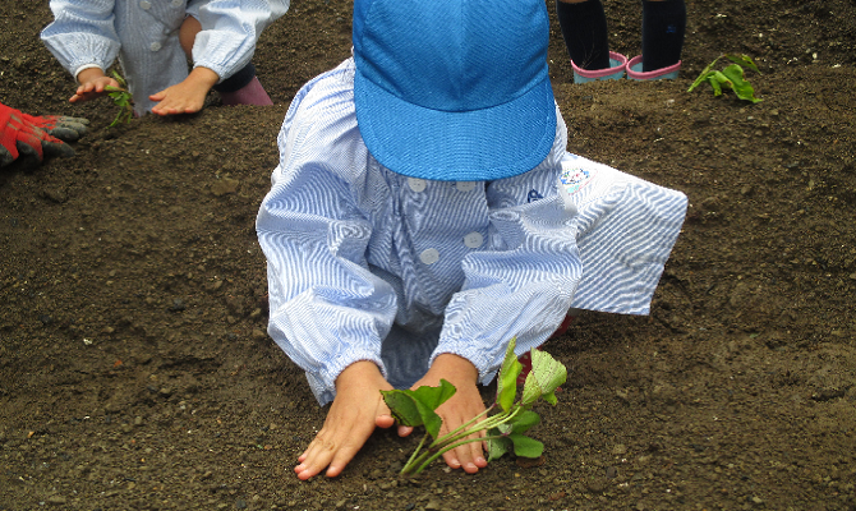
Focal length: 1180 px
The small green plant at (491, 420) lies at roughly 104 cm from the camera.
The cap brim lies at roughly 103 cm from the camera.
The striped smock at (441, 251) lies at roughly 120 cm from the camera.
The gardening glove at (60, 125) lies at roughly 163 cm from the camera.
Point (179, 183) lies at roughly 155 cm from the camera.
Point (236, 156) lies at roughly 159 cm from the camera.
